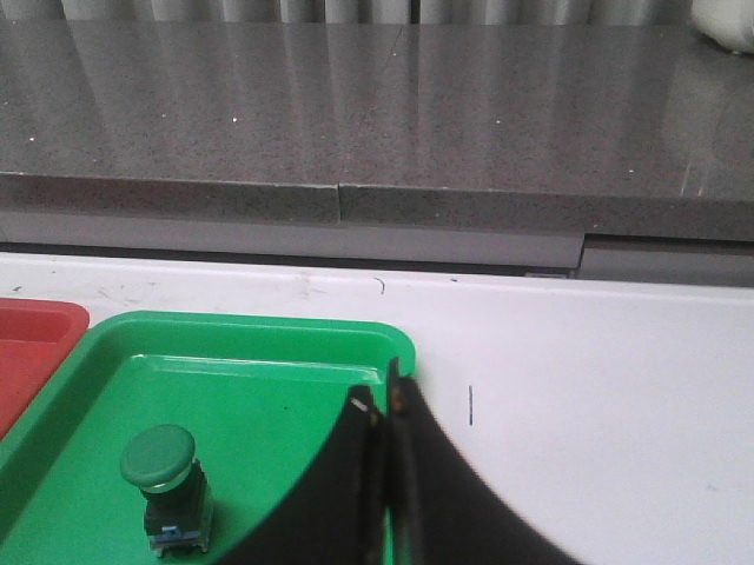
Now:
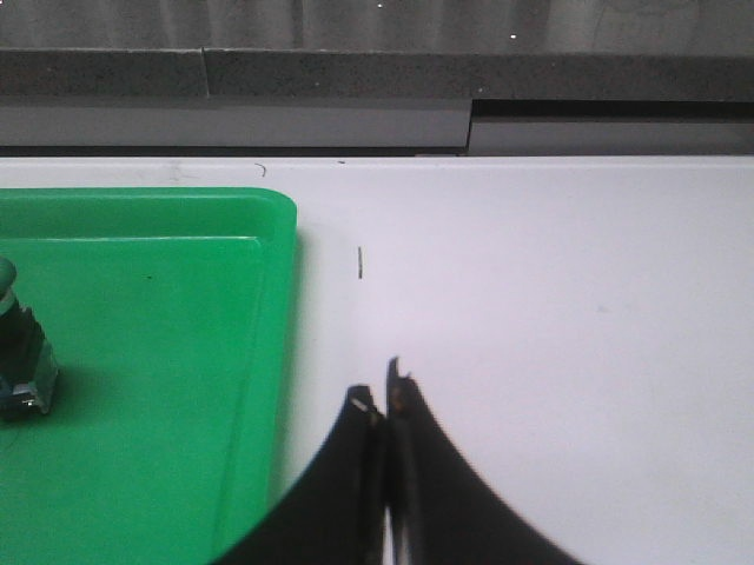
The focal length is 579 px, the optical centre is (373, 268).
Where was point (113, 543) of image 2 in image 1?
out of view
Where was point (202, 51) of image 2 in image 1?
[337, 186]
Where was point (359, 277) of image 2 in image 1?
[470, 423]
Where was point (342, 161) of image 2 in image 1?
[454, 279]
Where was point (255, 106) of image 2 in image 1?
[378, 229]
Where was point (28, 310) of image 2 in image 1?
[197, 462]
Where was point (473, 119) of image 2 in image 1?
[584, 246]
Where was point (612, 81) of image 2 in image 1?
[733, 224]
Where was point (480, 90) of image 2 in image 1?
[594, 225]
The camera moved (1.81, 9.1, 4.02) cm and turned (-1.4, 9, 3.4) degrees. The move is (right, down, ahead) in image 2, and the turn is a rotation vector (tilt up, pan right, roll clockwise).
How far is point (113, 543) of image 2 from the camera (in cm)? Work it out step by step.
Match in image 1: out of view, so can't triangulate
Depth by eye: about 23.2 cm
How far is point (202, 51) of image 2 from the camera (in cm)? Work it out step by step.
Match in image 1: (337, 186)
Lens distortion: small
Without the rotation = (337, 186) rotated by (1.4, -9, -3.4) degrees = (238, 175)
Shift in y = 175 - 51 = 124 px
Pixels from centre = 175 - 268 = -93 px
Depth = (focal length * move down - pixels from centre * move ahead) / shift = (579 * 9.1 - (-93) * 4.02) / 124 = (5268.9 - (-373.86)) / 124 = 5642.76 / 124 = 45.5 cm
